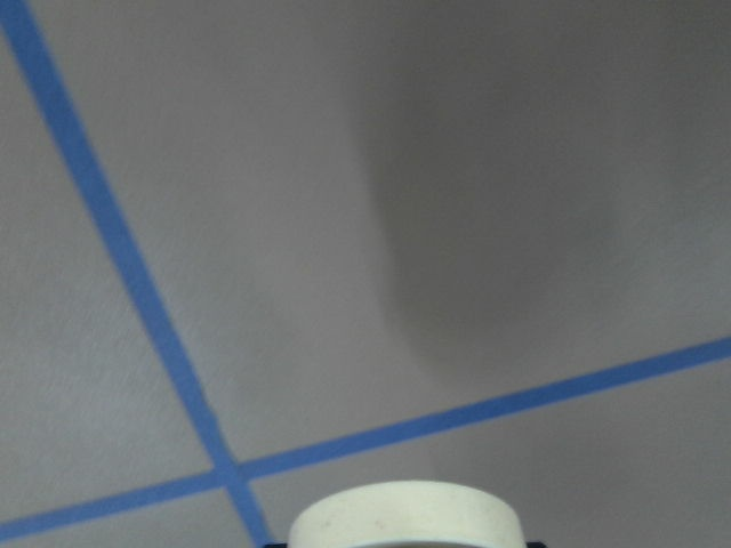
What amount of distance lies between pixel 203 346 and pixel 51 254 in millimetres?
63

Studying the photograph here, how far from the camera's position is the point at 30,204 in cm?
18.0

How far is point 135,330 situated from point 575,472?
0.20m

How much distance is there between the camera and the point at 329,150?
0.18 meters

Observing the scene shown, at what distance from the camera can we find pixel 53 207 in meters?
0.18

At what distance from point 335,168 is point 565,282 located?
100 mm

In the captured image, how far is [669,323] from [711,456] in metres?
0.08

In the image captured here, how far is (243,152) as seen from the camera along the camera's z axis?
17.6 cm

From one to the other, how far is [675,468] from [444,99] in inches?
8.17

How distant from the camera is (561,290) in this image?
207mm

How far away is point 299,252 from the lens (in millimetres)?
194

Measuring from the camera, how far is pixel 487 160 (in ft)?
0.60

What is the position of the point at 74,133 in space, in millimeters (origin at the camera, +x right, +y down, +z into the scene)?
(-94, -46, 171)

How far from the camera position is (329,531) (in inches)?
4.88

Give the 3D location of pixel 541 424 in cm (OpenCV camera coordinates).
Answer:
(7.8, 6.6, 23.5)

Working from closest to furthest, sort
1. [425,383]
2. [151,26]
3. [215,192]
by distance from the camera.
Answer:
[151,26]
[215,192]
[425,383]

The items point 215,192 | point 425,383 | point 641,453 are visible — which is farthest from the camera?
point 641,453

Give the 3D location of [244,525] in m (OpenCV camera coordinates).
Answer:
(-0.058, 0.119, 0.253)

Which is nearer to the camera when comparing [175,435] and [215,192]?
[215,192]

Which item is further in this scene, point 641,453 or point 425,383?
point 641,453

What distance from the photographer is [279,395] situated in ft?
0.72

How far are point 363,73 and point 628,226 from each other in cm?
11.2

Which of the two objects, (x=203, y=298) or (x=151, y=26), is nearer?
(x=151, y=26)
